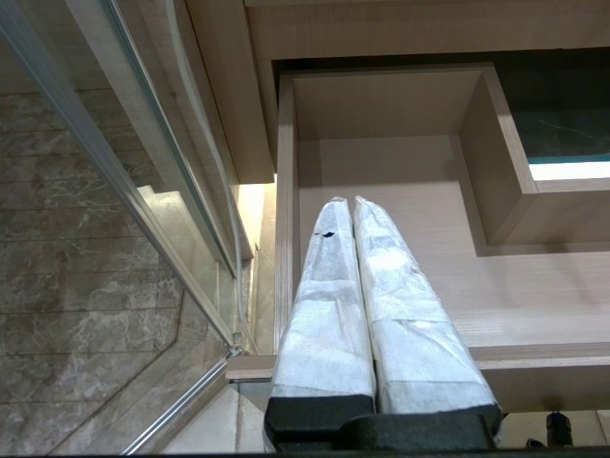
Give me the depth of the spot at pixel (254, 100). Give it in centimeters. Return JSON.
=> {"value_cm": 56.1}
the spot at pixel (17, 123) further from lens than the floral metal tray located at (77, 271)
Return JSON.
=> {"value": null}
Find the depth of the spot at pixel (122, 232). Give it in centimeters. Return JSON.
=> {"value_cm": 88.4}
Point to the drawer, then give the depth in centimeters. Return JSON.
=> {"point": [286, 221], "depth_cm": 45.3}
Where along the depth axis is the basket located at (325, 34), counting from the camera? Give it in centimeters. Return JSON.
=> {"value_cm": null}
